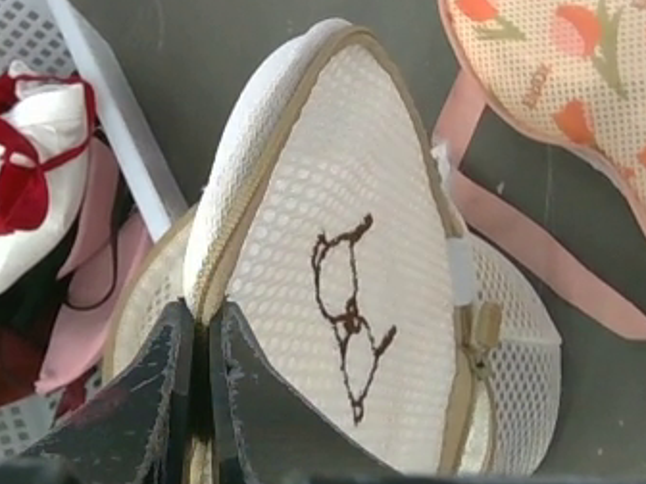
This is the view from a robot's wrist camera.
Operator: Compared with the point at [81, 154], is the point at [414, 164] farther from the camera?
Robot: No
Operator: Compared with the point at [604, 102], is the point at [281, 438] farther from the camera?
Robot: No
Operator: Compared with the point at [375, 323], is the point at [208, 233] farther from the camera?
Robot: No
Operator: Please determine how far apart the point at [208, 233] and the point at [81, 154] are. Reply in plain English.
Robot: 30.1 cm
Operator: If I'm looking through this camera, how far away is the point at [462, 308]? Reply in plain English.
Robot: Approximately 28.2 cm.
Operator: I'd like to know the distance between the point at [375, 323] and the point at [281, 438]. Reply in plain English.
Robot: Somewhere around 13.9 cm.
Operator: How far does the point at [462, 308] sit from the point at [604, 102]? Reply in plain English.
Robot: 14.8 cm
